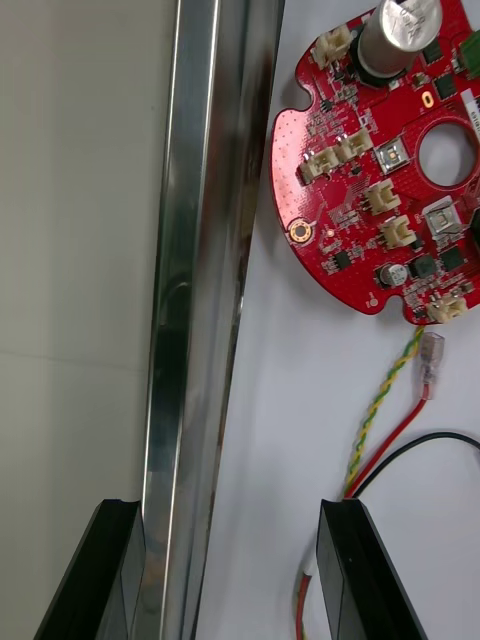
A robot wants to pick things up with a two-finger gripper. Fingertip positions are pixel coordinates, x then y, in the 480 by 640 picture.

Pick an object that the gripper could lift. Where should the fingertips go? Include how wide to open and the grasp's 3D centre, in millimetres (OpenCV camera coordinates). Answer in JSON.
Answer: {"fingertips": [[273, 190], [391, 129]], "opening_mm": 38, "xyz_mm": [28, -45, 110]}

